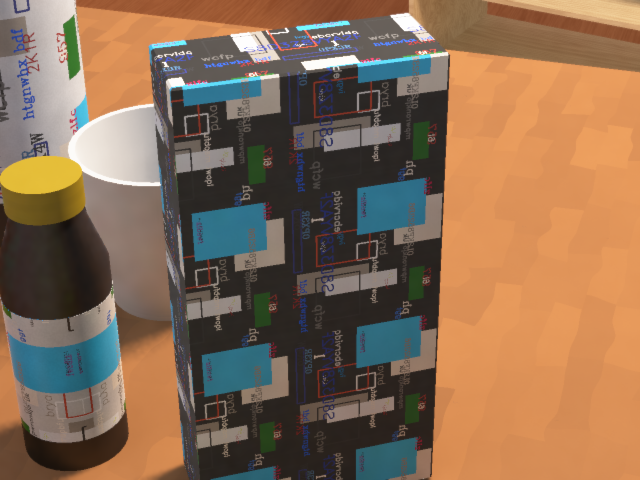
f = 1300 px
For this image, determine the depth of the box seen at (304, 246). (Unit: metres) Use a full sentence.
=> The camera sees the box seen at (304, 246) at a depth of 0.445 meters.
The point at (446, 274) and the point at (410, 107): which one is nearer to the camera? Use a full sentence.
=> Looking at the point at (446, 274) and the point at (410, 107), what sits nearer the lens is the point at (410, 107).
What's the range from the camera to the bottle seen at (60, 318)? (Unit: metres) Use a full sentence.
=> The camera is separated from the bottle seen at (60, 318) by 0.487 meters.
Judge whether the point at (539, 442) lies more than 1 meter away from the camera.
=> no
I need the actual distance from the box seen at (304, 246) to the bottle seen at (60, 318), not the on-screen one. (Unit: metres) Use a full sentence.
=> Taking depth into account, the box seen at (304, 246) and the bottle seen at (60, 318) are 0.104 meters apart.
